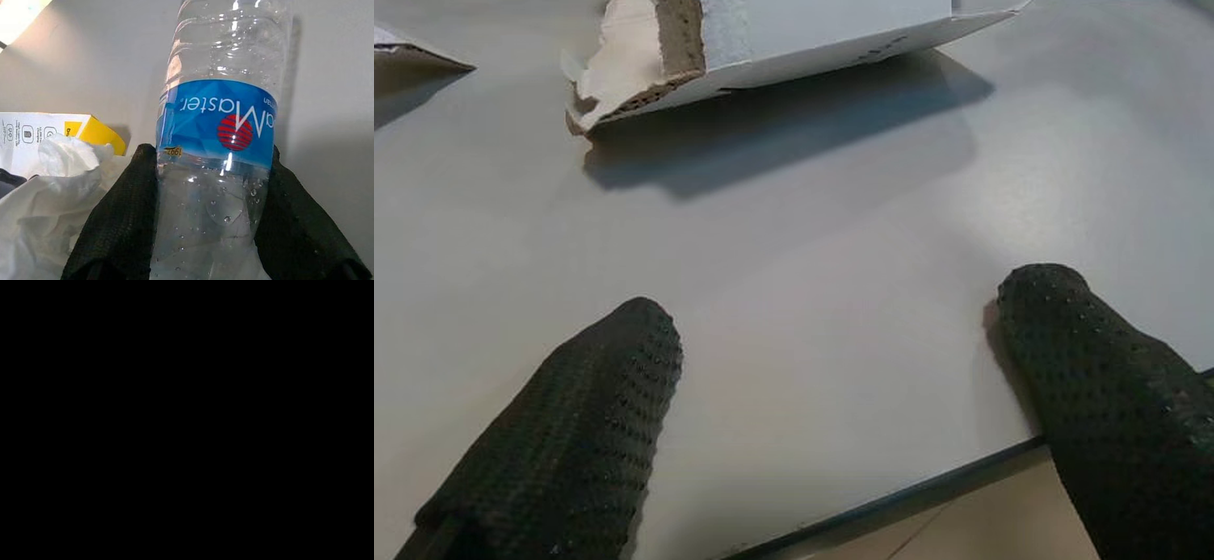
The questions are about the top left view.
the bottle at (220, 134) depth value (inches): 2.7
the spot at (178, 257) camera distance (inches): 2.9
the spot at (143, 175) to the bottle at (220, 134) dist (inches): 1.0
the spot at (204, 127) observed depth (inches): 2.8
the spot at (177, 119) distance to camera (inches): 3.0
